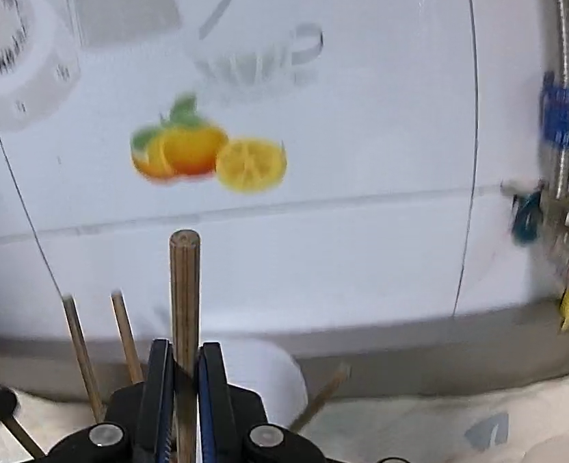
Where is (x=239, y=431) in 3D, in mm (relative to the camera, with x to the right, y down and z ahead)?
(-8, 44, 85)

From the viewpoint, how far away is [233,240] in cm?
29.4

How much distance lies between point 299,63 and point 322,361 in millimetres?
215

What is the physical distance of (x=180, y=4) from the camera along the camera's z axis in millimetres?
214

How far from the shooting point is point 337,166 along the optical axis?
0.27 meters

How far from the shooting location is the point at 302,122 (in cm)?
25.4

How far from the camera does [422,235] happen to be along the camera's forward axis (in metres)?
0.30

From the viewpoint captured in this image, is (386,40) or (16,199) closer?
(386,40)

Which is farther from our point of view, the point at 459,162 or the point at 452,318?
the point at 452,318

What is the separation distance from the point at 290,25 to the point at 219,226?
142 millimetres

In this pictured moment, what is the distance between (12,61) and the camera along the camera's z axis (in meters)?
0.22

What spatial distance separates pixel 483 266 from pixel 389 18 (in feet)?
0.65

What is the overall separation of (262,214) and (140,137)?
96mm

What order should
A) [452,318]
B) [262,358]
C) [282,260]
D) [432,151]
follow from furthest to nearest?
[452,318]
[282,260]
[432,151]
[262,358]

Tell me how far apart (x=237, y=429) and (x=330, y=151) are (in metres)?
0.21

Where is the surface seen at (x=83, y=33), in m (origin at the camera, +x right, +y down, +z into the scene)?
(-0.117, -0.125, 0.217)

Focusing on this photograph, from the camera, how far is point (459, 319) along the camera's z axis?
0.33 metres

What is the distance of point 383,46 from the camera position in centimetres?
23.2

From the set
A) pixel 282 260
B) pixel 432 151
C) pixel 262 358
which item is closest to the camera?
pixel 262 358

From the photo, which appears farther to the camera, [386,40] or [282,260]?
[282,260]

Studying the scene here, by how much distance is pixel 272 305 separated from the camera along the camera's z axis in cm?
32.4

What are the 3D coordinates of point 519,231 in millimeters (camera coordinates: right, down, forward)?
(185, -1, 290)

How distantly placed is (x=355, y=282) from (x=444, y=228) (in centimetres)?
7.8
